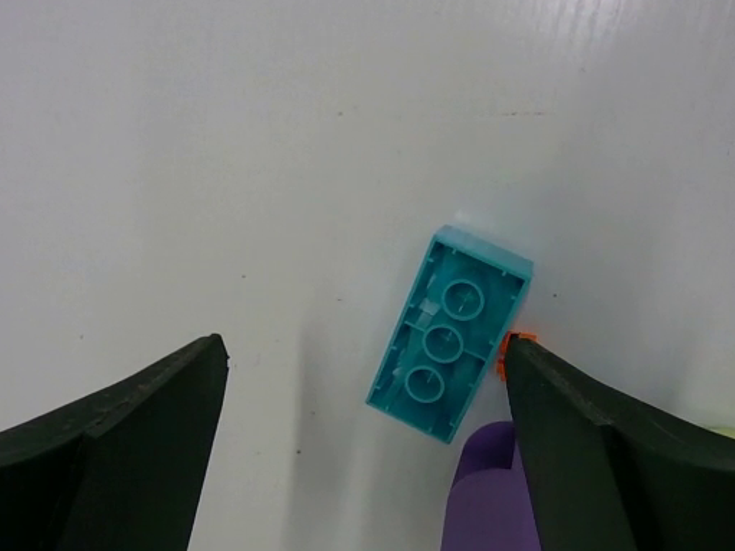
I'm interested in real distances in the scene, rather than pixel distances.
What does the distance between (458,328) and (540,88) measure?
7.7cm

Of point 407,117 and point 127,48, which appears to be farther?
point 127,48

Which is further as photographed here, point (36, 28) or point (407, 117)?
point (36, 28)

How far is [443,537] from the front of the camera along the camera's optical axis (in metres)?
0.182

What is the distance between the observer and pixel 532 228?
179 mm

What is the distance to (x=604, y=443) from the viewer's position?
0.271 ft

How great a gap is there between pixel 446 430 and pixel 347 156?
0.098 meters

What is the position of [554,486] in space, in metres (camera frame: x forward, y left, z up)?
(0.108, -0.037, -0.042)

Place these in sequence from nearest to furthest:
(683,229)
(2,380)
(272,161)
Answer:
(683,229), (272,161), (2,380)

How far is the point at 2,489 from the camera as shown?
0.066m

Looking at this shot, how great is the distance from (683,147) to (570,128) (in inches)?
1.28

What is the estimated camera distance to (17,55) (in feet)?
0.746

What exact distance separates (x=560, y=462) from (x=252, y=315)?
0.145 metres

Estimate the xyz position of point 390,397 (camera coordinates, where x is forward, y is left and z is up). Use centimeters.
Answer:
(18.9, -0.8, -4.1)

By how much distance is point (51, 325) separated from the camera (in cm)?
26.0

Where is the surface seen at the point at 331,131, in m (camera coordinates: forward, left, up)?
(0.193, 0.012, 0.049)

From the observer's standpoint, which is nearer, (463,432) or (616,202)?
(616,202)

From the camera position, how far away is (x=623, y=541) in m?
0.076

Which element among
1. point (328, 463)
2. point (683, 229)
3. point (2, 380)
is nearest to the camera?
point (683, 229)

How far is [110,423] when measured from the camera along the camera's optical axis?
0.092m

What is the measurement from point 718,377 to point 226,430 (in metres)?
0.188

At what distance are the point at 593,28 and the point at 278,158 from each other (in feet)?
0.359

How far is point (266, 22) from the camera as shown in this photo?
0.625 ft
